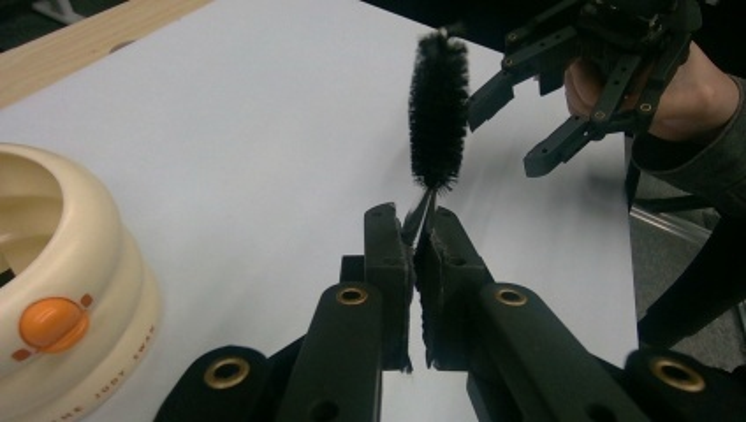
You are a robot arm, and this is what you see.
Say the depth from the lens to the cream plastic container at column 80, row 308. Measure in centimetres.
13.4 cm
